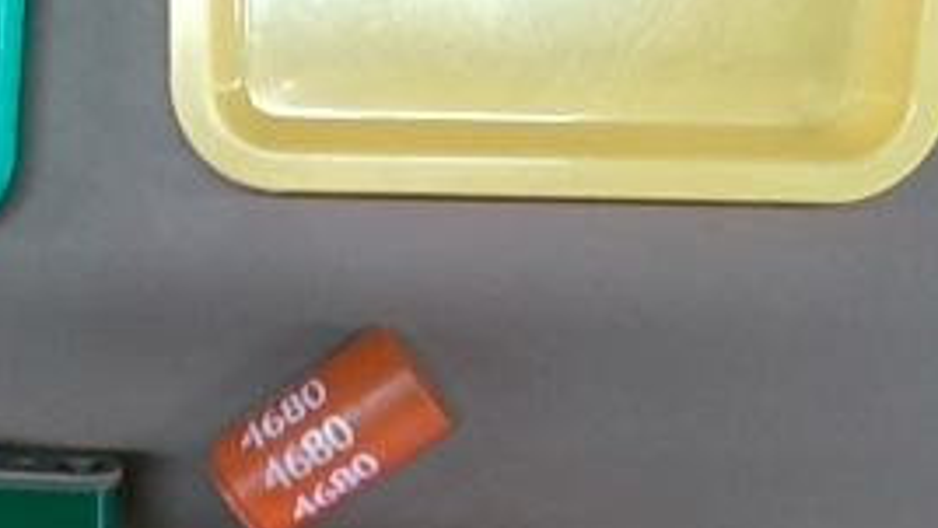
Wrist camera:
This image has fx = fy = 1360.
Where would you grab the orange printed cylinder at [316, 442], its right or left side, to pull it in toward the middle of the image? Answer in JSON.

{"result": "right"}

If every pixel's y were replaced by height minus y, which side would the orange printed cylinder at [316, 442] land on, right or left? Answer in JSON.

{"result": "left"}

